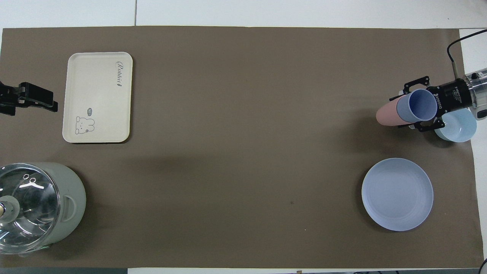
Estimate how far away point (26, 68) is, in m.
0.88
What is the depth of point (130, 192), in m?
0.84
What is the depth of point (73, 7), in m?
0.92
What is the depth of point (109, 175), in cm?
84.1
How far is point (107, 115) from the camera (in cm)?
86.0
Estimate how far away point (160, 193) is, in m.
0.84
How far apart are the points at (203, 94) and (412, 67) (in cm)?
71.3
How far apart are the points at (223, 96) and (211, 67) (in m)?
0.11
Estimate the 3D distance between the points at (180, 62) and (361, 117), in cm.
63.3
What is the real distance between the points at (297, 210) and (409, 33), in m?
0.72
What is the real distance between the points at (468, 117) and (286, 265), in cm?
74.7
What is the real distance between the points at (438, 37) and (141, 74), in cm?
101.8
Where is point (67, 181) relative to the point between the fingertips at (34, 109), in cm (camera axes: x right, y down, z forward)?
-7.3, 18.8, 21.4
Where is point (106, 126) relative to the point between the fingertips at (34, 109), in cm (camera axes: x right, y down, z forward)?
-1.2, 2.4, 30.9
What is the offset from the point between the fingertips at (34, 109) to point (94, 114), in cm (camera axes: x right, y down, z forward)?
-5.3, -1.6, 31.5
